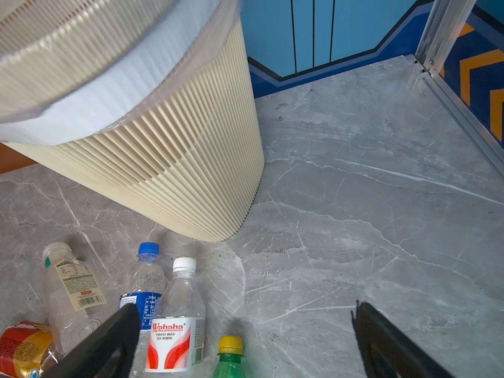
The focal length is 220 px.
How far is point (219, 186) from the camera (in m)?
0.254
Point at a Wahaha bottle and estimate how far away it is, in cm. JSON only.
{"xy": [178, 324], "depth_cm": 26.0}
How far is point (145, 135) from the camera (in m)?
0.152
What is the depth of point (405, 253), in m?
0.283
